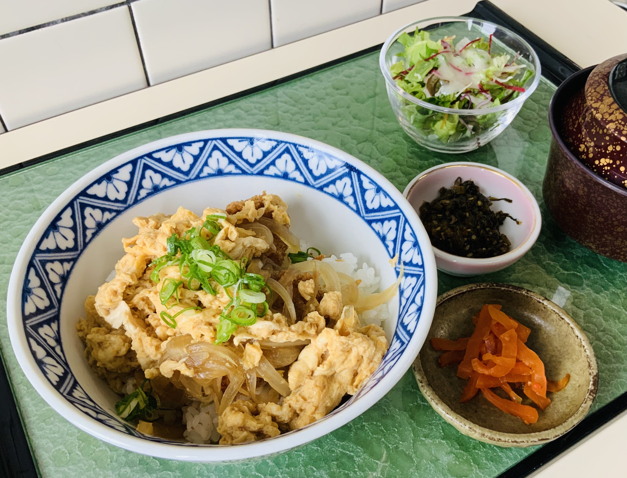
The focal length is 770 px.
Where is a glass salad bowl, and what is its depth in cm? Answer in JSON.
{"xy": [457, 81], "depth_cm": 48.6}
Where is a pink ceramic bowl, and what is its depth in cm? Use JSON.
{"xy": [488, 189], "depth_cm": 44.7}
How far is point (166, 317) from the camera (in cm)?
34.2
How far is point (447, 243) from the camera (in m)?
0.420
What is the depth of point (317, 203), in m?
0.397
